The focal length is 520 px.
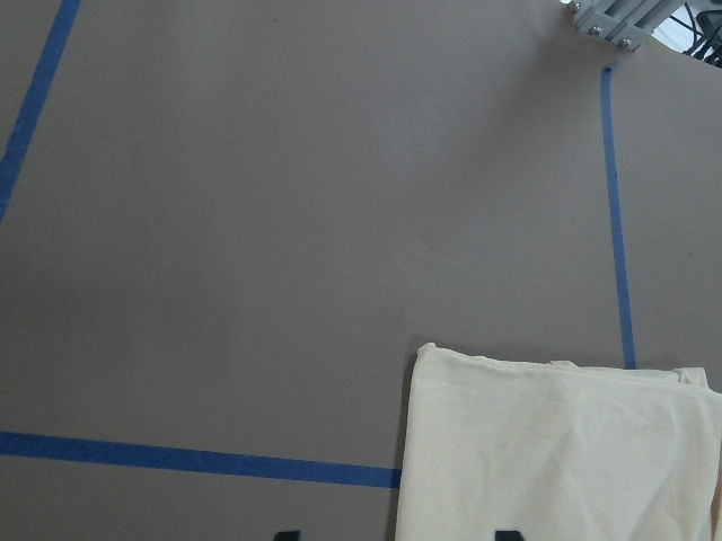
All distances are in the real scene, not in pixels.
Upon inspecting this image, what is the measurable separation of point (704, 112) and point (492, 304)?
319 millimetres

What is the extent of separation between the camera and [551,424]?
323 millimetres

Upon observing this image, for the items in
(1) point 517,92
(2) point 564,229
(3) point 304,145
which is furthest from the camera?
(1) point 517,92

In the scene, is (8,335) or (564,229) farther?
(564,229)

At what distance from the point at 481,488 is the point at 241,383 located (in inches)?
5.76

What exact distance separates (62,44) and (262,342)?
0.209m

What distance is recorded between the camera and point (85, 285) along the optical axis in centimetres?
26.8

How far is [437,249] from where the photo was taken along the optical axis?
0.343m

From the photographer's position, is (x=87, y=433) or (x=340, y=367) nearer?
(x=87, y=433)

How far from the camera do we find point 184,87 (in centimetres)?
32.0

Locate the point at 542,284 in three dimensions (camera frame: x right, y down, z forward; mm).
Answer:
(124, 8, 361)

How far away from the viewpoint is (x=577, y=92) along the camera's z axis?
43.3cm

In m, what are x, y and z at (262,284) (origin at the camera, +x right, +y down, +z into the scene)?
(-0.056, 0.006, 0.298)

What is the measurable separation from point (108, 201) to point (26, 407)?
0.366 feet

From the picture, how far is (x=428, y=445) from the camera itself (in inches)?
11.64

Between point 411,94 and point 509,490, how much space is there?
0.881 feet

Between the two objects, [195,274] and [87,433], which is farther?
[195,274]

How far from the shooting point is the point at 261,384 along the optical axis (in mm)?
281

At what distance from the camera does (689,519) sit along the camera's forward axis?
12.99 inches

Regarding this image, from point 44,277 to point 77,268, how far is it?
0.015 meters

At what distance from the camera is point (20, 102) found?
0.936 feet

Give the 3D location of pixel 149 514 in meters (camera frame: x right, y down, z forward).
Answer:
(-0.100, 0.113, 0.246)

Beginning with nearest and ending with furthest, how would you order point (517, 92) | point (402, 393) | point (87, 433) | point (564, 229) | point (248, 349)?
point (87, 433) < point (248, 349) < point (402, 393) < point (564, 229) < point (517, 92)
